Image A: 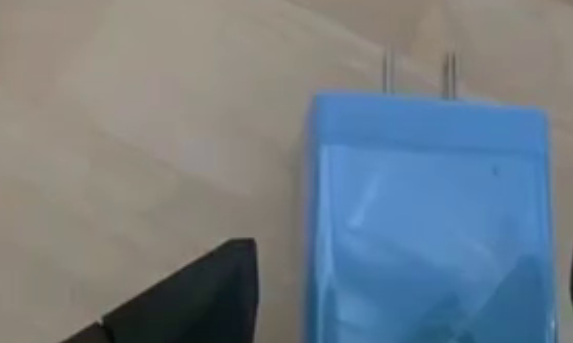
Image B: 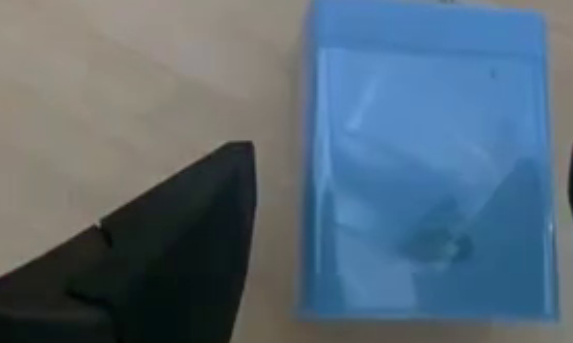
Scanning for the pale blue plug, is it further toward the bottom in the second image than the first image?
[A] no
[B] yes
[A]
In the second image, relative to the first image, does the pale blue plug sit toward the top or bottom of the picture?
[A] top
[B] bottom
[A]
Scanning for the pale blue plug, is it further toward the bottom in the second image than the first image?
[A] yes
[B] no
[B]
